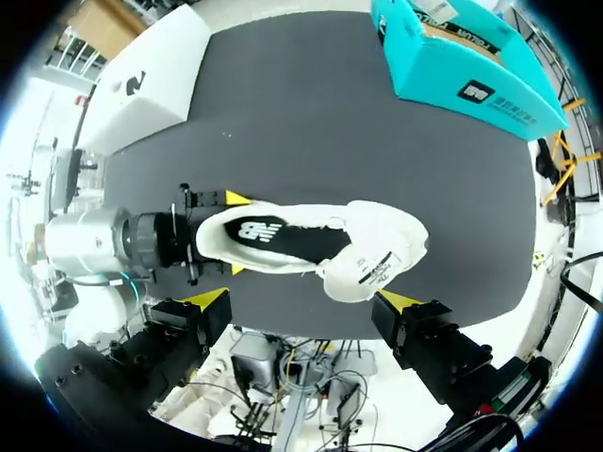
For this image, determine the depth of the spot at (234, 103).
Around 0.307 metres.
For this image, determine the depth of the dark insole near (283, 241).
Around 0.265 metres.
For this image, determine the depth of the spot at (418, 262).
Around 0.270 metres.
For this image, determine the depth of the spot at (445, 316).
Around 0.065 metres.
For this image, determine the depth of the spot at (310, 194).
Around 0.293 metres.
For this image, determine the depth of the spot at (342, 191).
Around 0.285 metres.
